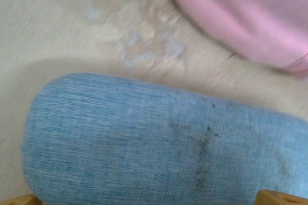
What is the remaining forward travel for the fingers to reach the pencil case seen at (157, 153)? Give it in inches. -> around 0.3 inches
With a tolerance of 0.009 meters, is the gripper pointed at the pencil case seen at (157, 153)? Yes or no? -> no
